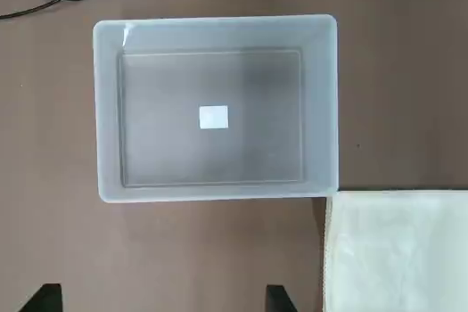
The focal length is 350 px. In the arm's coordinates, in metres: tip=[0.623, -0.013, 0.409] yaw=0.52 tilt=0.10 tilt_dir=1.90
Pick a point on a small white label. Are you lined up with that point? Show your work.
Small white label: at (213, 117)
Spot straight below the gripper: (178, 202)
Gap right in the picture: about 0.057 m
Gap up in the picture: about 0.139 m
Picture right, in the arm's axes = (cos(yaw), sin(yaw)) = (cos(0.52), sin(0.52)) = (0.868, 0.497)
Picture up, in the arm's axes = (-sin(yaw), cos(yaw)) = (-0.497, 0.868)
Move = gap right * picture right + gap up * picture up = 0.057 * (0.868, 0.497) + 0.139 * (-0.497, 0.868) = (-0.020, 0.149) m
Target = tip + move = (0.623, -0.013) + (-0.020, 0.149) = (0.603, 0.136) m
Length of the move = sqrt((-0.020)^2 + 0.149^2) = 0.150 m
Lined up (within 0.02 m)? 0.150 >= 0.02, so no
